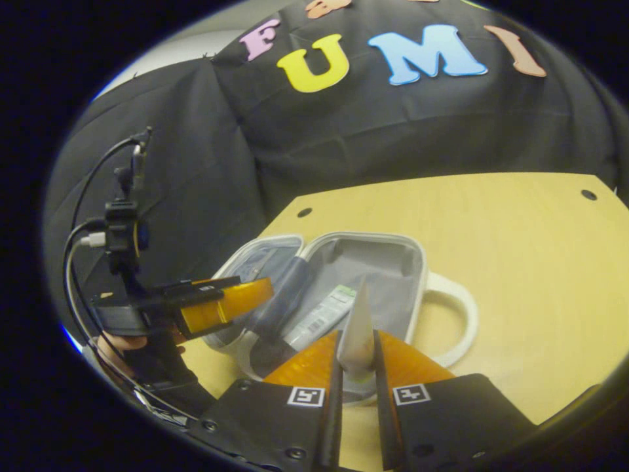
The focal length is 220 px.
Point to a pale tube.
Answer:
(359, 322)

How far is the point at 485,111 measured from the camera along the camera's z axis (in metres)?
0.381

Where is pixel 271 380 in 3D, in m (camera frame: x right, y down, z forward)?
(-0.027, 0.081, 0.080)

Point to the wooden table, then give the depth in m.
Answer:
[525, 261], 0.207 m

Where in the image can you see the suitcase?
(417, 261)

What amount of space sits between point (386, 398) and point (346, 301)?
258mm

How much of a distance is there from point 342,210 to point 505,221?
453mm

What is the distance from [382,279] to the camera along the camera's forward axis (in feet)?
1.098

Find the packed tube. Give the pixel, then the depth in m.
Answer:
(322, 315), 0.300 m

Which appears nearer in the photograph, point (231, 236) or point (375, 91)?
point (375, 91)

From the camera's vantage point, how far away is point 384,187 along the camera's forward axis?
63.5 cm

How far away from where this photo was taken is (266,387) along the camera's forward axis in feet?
0.228

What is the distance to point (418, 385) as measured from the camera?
60 millimetres

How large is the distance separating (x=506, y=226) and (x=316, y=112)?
831 millimetres

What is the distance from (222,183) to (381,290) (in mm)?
1062

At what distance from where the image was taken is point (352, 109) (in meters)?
0.661

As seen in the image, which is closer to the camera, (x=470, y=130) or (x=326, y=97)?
(x=470, y=130)

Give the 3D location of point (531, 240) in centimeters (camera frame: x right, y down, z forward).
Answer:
(38.7, 0.5, 22.5)

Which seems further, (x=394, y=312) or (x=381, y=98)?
(x=381, y=98)

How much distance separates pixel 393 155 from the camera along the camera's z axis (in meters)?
0.698

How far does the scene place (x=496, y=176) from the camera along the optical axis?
0.415 metres
